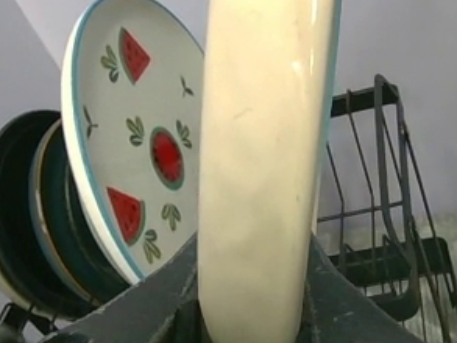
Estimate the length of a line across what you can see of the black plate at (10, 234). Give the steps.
True size ≈ 12.3 cm
Edges: (11, 121), (45, 311)
Apparent size = √((45 - 11)² + (311 - 121)²) = 193 px
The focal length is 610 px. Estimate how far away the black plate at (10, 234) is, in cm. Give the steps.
Distance from the camera = focal length · true size / apparent size = 610 · 12.3 / 193 = 38.9 cm
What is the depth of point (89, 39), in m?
0.331
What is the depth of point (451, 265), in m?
0.567
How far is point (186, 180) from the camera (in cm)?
40.7
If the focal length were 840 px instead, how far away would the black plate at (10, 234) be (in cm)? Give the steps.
Distance from the camera = focal length · true size / apparent size = 840 · 12.3 / 193 = 53.5 cm
